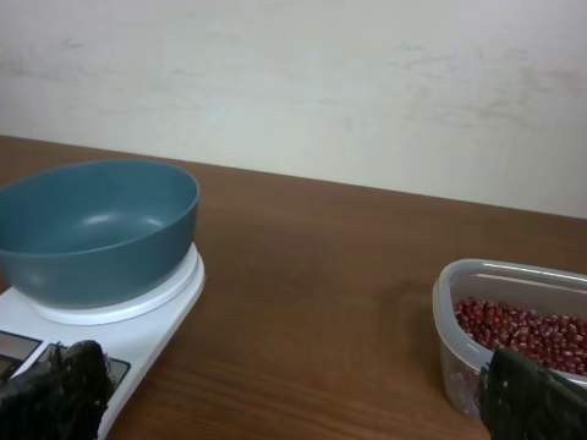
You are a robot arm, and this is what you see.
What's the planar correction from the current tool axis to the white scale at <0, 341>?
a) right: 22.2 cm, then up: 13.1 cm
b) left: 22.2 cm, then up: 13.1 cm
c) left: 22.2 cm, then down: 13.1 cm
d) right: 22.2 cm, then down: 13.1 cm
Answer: c) left: 22.2 cm, then down: 13.1 cm
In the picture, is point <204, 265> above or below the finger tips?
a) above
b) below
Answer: a) above
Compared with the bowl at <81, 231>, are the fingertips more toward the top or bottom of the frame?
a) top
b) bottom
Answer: b) bottom
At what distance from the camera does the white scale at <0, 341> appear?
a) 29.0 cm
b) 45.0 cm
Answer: a) 29.0 cm
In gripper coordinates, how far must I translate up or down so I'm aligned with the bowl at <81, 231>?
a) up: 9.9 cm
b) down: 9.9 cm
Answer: b) down: 9.9 cm
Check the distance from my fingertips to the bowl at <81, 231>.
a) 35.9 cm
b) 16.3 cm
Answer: a) 35.9 cm
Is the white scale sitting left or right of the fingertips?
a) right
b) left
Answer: b) left
